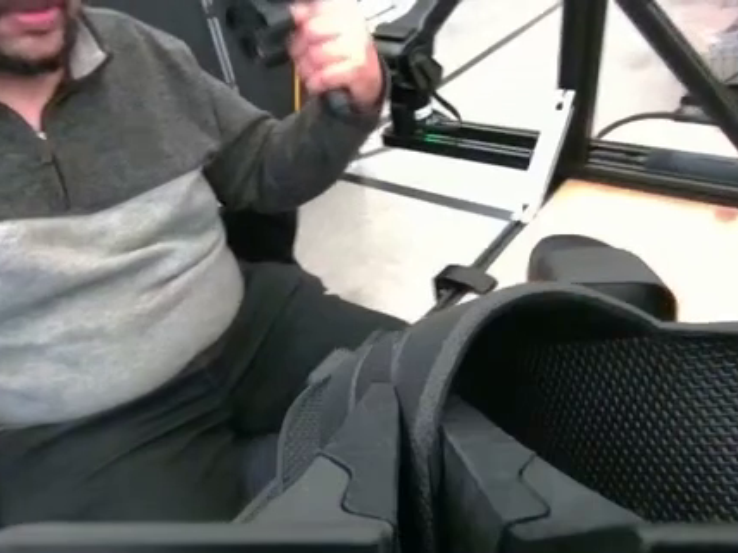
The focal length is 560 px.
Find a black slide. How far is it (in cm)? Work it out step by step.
Location: (575, 259)
Edge pixels: (533, 251), (671, 292)
Span in pixels = √((671 − 533)² + (292 − 251)²) = 144 px
Actual span ≈ 12.7 cm
Distance = focal length × actual span ÷ span in pixels = 560 × 12.7 ÷ 144 = 49.4 cm
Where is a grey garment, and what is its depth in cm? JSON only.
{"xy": [33, 247], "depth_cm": 59.4}
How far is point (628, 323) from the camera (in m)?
0.130
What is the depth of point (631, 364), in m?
0.132
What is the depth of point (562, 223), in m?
0.597
